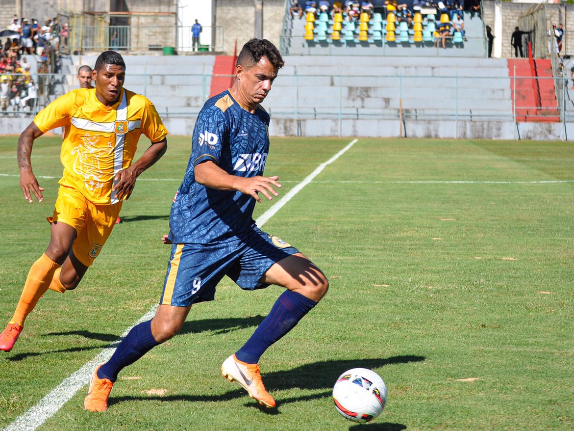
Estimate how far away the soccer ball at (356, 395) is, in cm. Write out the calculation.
Opposite edges: (332, 395), (387, 395)
Real span ≈ 28.3 cm
Apparent span = 387 - 332 = 55 px
Focal length ≈ 860 px
Depth = focal length * real span / apparent span = 860 * 28.3 / 55 = 442.5 cm
